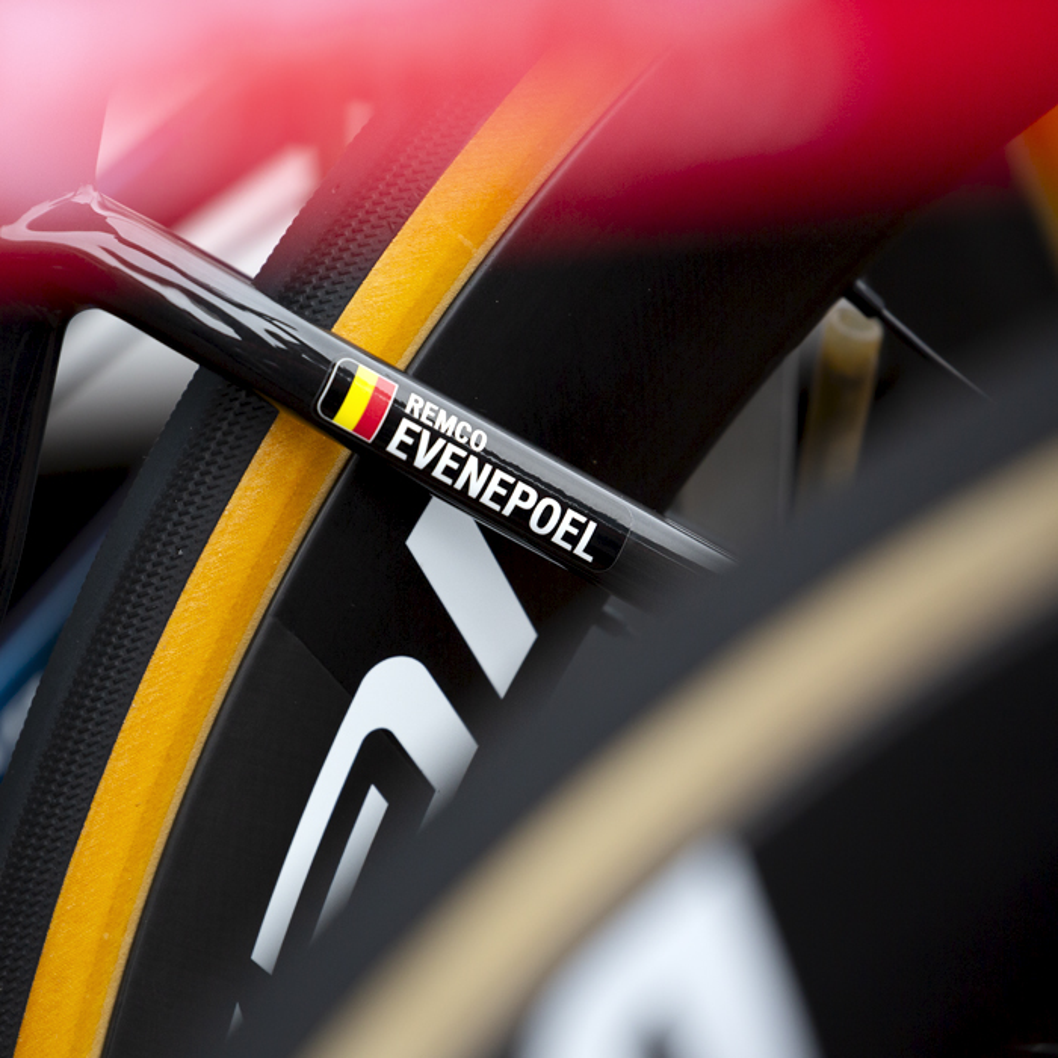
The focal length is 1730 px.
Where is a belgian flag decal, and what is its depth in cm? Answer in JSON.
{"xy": [357, 399], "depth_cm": 36.9}
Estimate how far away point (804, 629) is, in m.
0.243
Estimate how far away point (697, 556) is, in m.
0.394
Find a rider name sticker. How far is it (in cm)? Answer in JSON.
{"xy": [469, 466], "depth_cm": 37.7}
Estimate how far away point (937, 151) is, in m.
0.401
